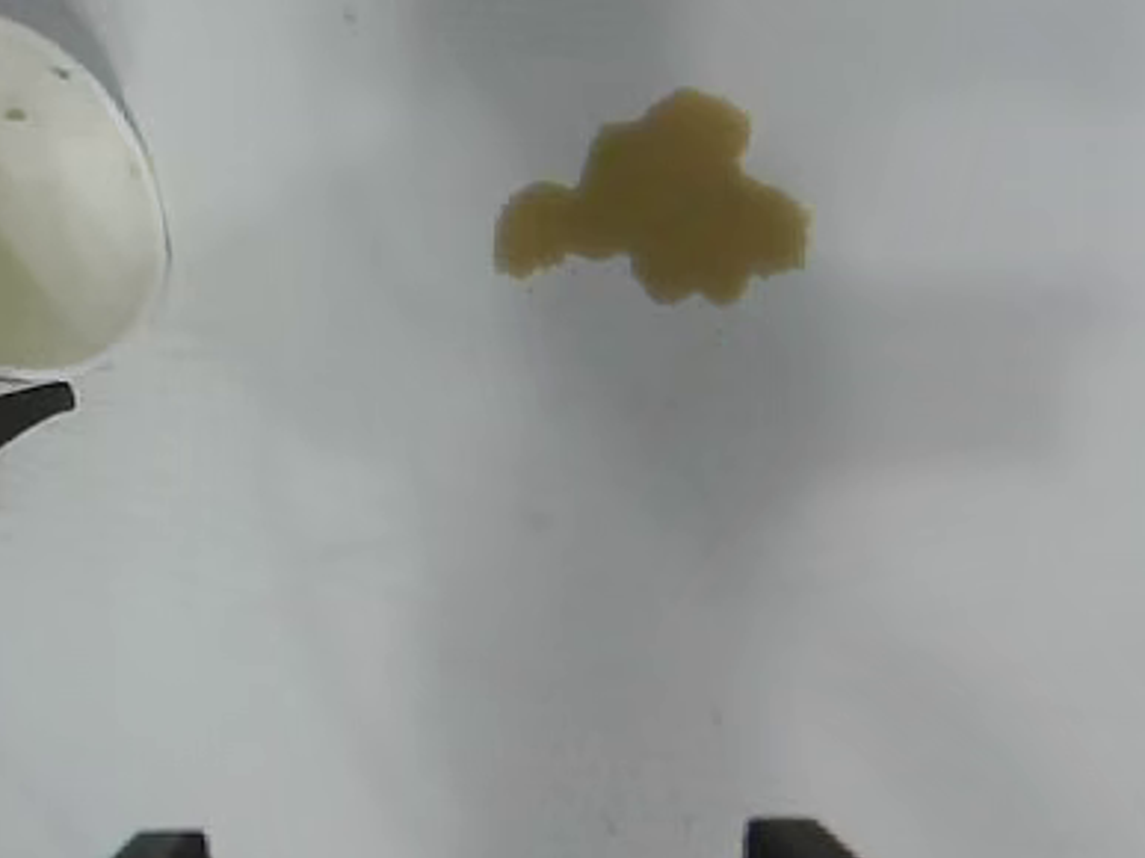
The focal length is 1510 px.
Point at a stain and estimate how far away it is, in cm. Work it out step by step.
Pixel: (664, 196)
Endpoints: (600, 134), (682, 298)
Size in pixels = √((682 - 600)² + (298 - 134)²) = 183 px
Real size ≈ 3.7 cm
Distance = focal length · real size / size in pixels = 1510 · 3.7 / 183 = 30.5 cm
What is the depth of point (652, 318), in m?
0.301
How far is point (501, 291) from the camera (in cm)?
31.7
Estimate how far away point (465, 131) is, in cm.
31.6
